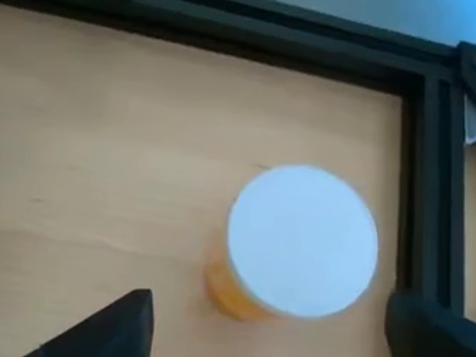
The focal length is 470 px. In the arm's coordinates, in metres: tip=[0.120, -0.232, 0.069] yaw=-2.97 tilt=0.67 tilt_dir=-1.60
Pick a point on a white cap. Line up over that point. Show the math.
White cap: at (303, 230)
Going straight down, the gripper lands at: (220, 338)
Error right in the picture ≈ 0.014 m
Error up in the picture ≈ 0.026 m
Picture right, in the arm's axes = (cos(yaw), sin(yaw)) = (cos(-2.97), sin(-2.97)) = (-0.985, -0.171)
Picture up, in the arm's axes = (-sin(yaw), cos(yaw)) = (0.171, -0.985)
Move = error right × picture right + error up × picture up = 0.014 × (-0.985, -0.171) + 0.026 × (0.171, -0.985) = (-0.009, -0.028) m
New position = tip + move = (0.120, -0.232) + (-0.009, -0.028) = (0.111, -0.260) m
Distance to move = √((-0.009)² + (-0.028)²) = 0.029 m
Already lined up (within 0.02 m)? 0.029 ≥ 0.02, so no
